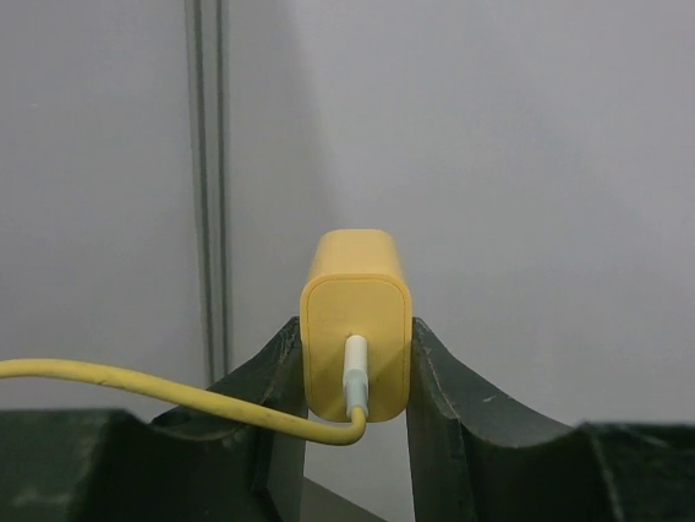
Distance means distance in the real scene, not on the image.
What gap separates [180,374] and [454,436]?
0.661 meters

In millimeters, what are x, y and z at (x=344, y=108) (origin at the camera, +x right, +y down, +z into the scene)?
(-3, -148, 465)

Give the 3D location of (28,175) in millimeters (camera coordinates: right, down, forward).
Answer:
(-262, -70, 393)

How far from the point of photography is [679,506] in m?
0.029

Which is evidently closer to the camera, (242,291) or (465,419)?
(465,419)

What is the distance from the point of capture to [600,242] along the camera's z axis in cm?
40.7

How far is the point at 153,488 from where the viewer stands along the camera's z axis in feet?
0.152

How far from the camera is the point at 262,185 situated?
1.807ft

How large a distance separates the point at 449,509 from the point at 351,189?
437 millimetres

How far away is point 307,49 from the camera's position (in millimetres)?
459

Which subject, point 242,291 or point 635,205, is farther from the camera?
point 242,291

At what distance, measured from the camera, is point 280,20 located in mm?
459

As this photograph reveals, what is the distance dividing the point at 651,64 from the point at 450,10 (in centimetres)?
15.7

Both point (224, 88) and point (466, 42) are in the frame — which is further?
point (224, 88)

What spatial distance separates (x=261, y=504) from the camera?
0.079m

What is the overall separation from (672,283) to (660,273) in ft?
0.042

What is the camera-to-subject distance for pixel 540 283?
0.446 m

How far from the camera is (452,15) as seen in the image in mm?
389

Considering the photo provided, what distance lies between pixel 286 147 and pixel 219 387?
449 mm

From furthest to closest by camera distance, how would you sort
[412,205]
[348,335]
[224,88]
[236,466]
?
1. [224,88]
2. [412,205]
3. [348,335]
4. [236,466]

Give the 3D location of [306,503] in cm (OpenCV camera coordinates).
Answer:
(-6.3, 37.0, 72.5)

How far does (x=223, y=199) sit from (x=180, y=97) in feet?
0.422

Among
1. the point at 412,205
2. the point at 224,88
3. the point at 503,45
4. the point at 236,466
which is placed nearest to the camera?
the point at 236,466
